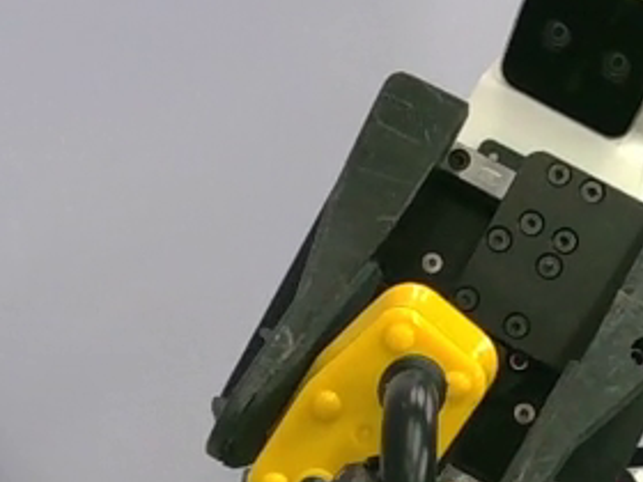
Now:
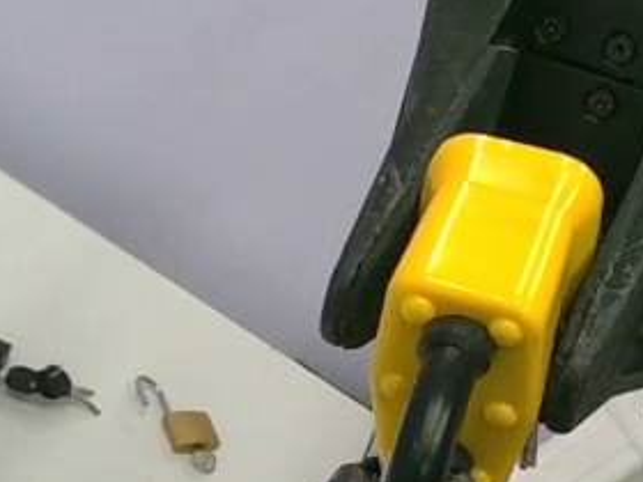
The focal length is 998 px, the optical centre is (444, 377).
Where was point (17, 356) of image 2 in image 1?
out of view
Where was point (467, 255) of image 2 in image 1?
moved
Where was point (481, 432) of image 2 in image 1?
moved
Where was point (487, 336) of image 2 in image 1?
moved
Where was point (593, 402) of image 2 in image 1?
moved
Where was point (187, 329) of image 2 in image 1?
out of view
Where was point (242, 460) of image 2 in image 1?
out of view
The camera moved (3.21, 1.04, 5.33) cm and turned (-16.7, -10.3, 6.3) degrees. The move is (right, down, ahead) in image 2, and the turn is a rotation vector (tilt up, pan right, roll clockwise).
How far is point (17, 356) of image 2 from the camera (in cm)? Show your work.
Match in image 1: out of view, so can't triangulate
Estimated depth ≈ 71.8 cm
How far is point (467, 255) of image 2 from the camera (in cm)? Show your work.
Match in image 1: it moved, so can't triangulate
Estimated depth ≈ 14.1 cm
